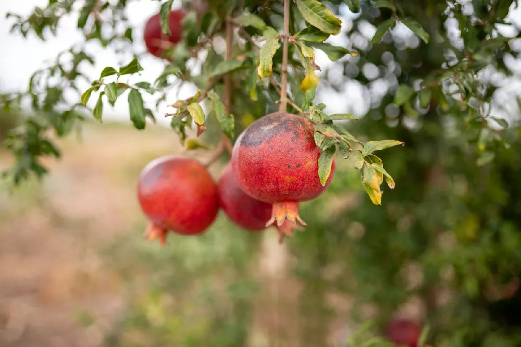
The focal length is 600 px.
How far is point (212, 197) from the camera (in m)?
0.621
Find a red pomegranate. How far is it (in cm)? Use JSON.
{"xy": [280, 164], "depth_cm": 48.4}
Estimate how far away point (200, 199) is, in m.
0.606
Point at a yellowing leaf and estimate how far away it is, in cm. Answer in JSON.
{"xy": [379, 146], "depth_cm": 46.1}
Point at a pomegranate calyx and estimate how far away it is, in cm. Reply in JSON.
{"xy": [285, 213], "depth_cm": 51.5}
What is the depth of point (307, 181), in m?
0.489
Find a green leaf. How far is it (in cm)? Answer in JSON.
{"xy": [222, 115], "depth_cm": 54.6}
